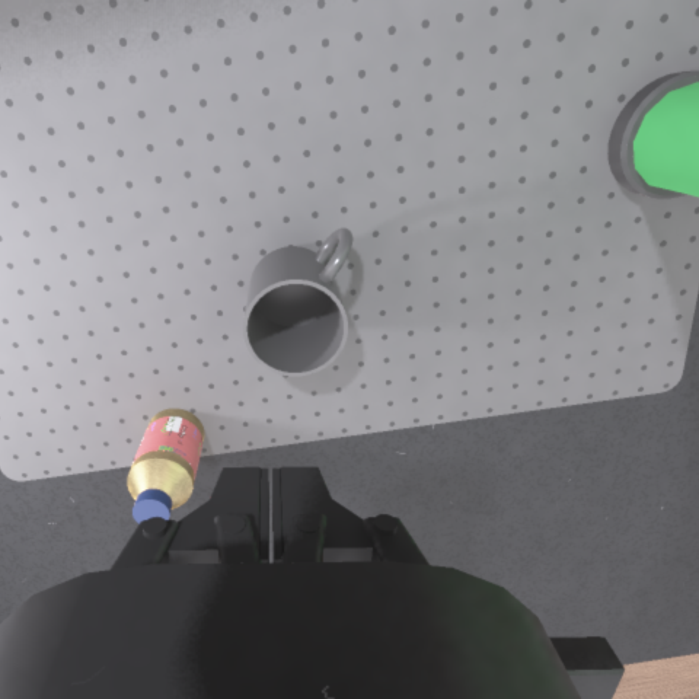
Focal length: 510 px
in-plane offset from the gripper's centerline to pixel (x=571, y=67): right by 23 cm, up by 11 cm
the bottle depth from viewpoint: 43 cm
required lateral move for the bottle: left
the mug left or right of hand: right
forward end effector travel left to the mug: 33 cm
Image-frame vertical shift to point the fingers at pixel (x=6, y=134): up
